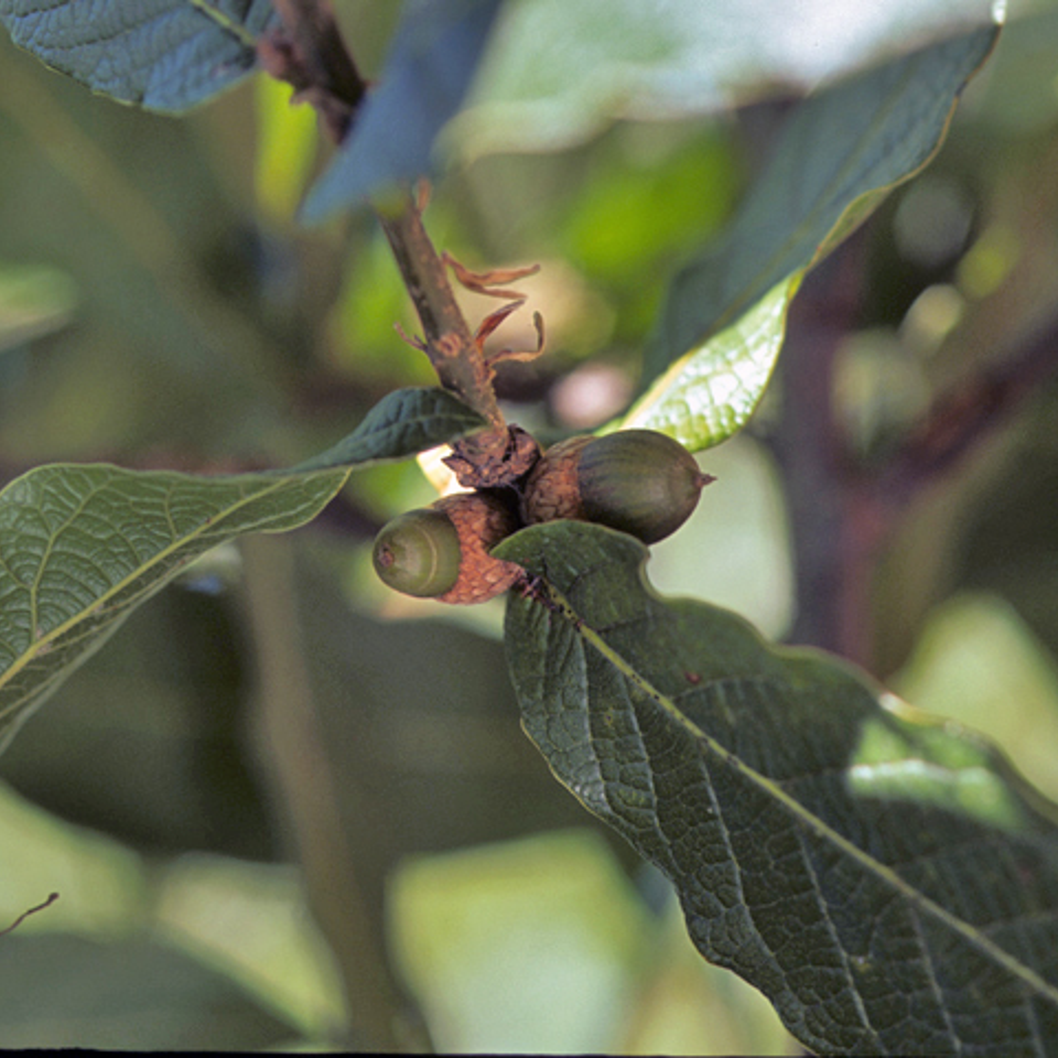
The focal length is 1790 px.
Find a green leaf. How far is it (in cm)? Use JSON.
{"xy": [792, 234], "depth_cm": 18.0}
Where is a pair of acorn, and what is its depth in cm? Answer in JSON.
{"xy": [549, 492], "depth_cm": 15.7}
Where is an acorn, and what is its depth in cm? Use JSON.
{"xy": [616, 483], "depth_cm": 15.1}
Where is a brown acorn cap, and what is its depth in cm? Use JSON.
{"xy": [477, 545], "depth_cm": 15.6}
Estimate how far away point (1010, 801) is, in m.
0.169
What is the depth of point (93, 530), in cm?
14.9
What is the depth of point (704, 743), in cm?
15.6
